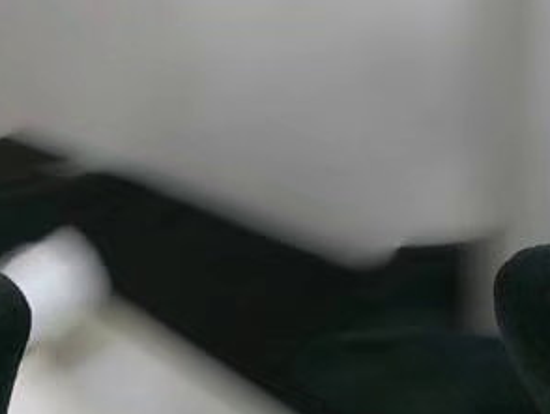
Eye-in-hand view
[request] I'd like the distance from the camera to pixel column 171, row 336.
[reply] about 45.8 centimetres
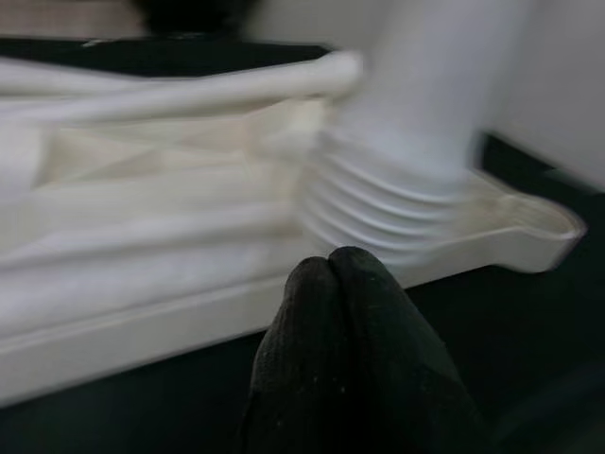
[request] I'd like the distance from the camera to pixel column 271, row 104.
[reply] about 40.4 centimetres
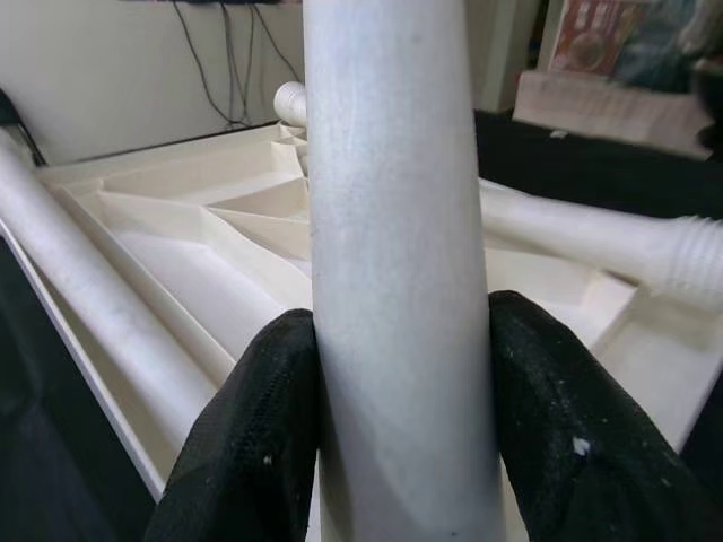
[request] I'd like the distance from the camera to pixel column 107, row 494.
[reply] about 16.4 centimetres
